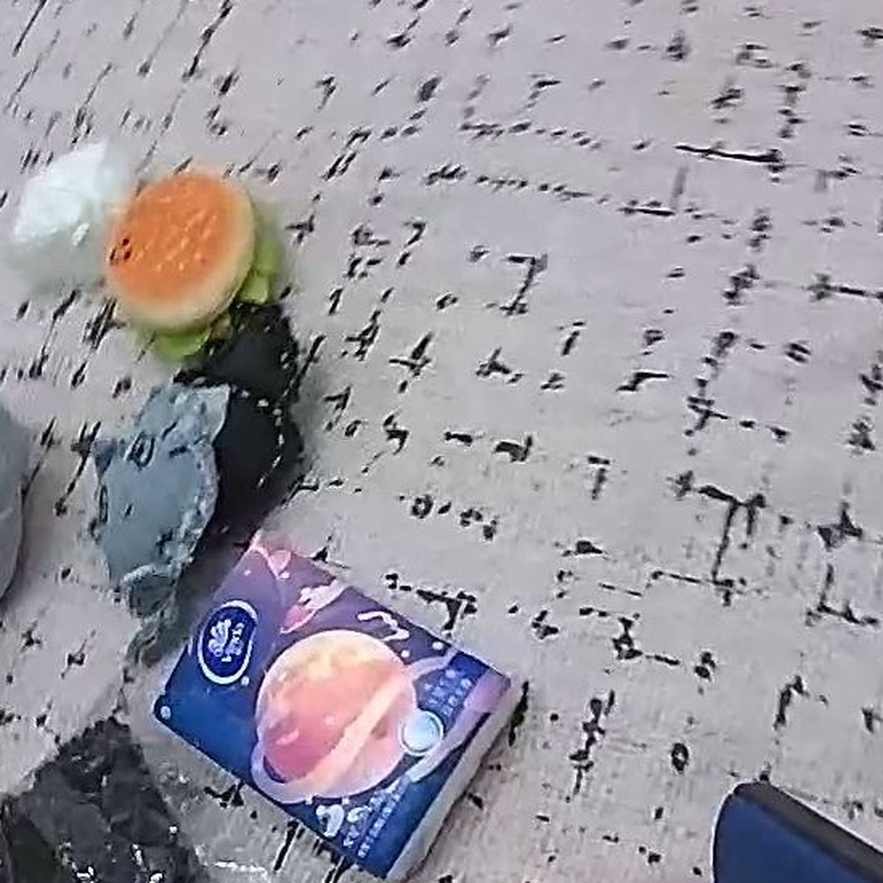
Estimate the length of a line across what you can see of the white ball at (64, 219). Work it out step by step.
True size ≈ 5.2 cm
Endpoints: (38, 292), (92, 143)
Size in pixels = sqrt((92 - 38)^2 + (292 - 143)^2) = 158 px
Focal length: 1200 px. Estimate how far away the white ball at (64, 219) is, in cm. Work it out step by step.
Distance = focal length * true size / size in pixels = 1200 * 5.2 / 158 = 39.5 cm
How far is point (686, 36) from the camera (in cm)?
33.9
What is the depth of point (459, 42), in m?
0.373
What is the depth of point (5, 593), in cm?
33.6
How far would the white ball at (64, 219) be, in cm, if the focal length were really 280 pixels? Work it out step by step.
Distance = focal length * true size / size in pixels = 280 * 5.2 / 158 = 9.2 cm
